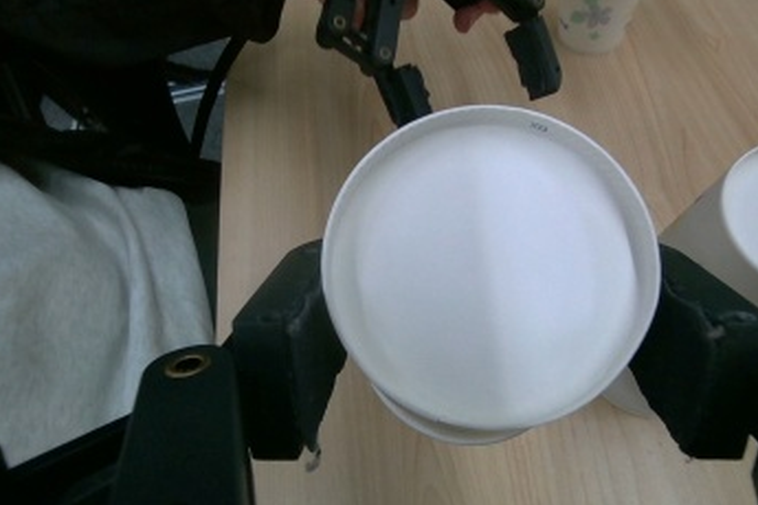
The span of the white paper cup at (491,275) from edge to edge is 53 millimetres.
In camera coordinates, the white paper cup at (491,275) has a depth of 79 millimetres.
